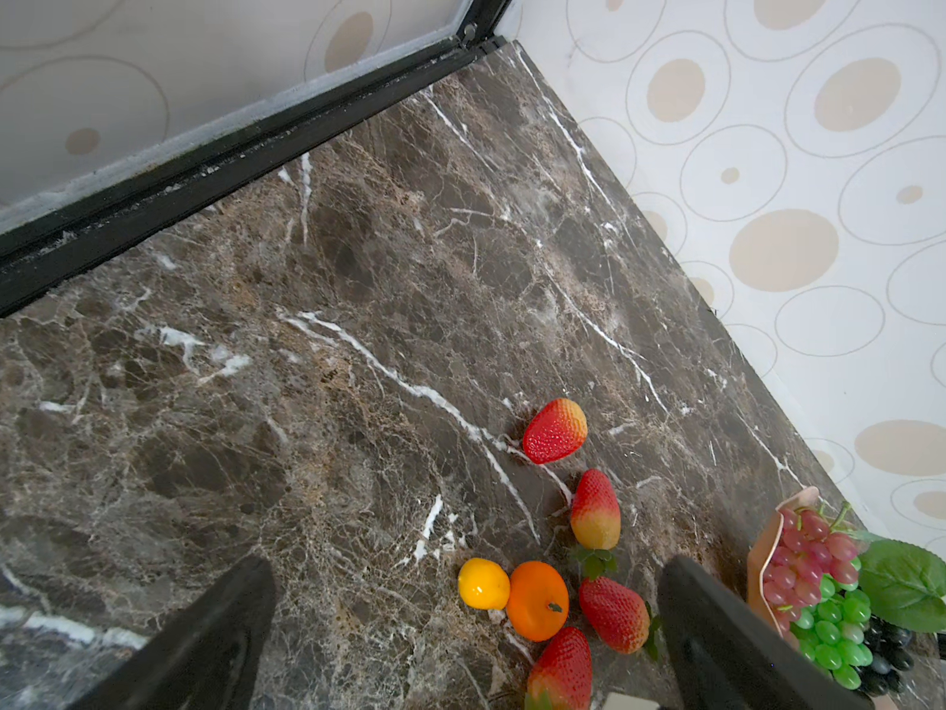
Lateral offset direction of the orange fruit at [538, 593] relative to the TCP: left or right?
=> The orange fruit at [538, 593]? right.
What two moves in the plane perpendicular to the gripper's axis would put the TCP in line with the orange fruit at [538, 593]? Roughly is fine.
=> It's 2 in right and 6 in down.
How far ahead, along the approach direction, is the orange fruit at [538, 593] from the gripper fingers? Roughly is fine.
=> 4 in in the pointing direction.
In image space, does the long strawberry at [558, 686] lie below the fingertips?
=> Yes.
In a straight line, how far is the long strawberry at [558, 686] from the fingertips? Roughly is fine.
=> Around 8 in, I'd say.
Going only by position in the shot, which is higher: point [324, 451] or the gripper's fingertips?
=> In the shot, point [324, 451] appears higher than the gripper's fingertips.
